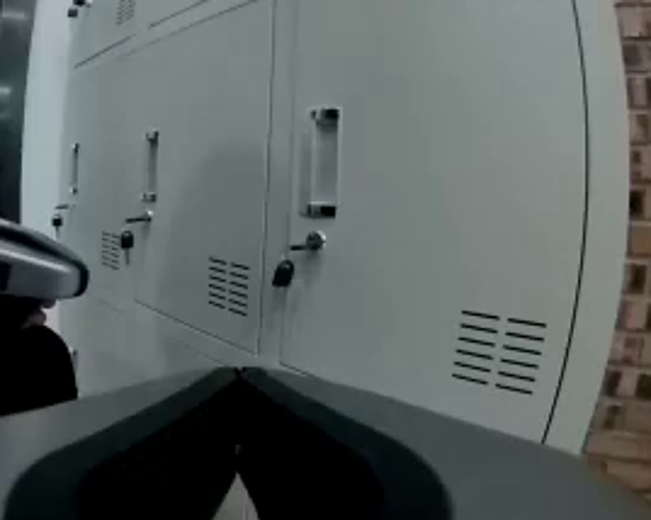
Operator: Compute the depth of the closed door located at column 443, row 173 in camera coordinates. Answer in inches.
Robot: 12.2 in
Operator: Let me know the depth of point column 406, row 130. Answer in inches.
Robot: 12.5 in
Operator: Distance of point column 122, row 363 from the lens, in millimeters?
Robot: 570 mm
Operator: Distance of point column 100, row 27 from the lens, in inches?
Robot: 20.8 in
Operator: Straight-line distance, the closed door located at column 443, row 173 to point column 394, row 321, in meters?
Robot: 0.139 m
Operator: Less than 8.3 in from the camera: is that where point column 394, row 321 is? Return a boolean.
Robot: false
